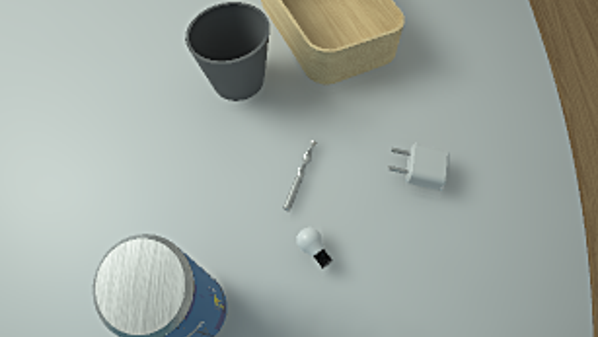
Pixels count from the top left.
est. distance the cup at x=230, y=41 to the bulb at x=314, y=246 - 22.0 cm
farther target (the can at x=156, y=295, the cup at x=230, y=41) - the cup
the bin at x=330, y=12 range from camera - 47.5 cm
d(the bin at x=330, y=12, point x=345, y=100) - 11.9 cm
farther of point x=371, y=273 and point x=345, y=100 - point x=345, y=100
